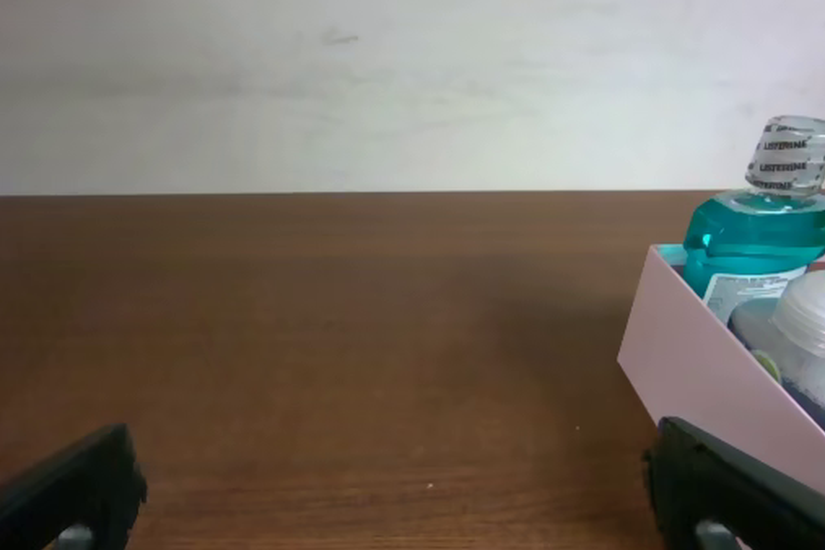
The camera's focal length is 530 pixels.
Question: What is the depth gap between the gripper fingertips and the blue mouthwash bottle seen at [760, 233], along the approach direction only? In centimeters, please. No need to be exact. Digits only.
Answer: 18

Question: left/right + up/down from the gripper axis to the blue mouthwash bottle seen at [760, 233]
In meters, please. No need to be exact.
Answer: 0.19 to the right, 0.04 down

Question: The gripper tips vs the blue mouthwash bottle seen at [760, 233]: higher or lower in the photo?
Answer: lower

